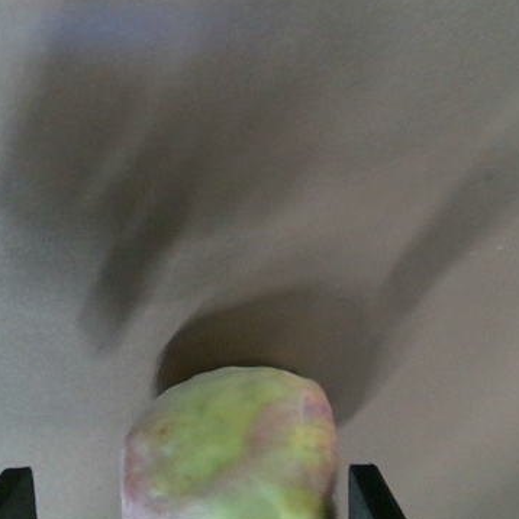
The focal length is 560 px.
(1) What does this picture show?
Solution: A rounded yellow-green object with pinkish patches, possibly a fruit, sits on a plain greyish-brown surface between two dark gripper tips, with soft shadows around it.
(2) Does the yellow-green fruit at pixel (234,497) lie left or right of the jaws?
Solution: right
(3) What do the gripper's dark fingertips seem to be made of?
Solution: They seem to be made of black plastic or rubber.
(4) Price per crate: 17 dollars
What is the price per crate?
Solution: The price is 17 dollars per crate.
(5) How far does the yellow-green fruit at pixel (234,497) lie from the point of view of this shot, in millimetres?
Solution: 139
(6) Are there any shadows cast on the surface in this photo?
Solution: Yes, there are.
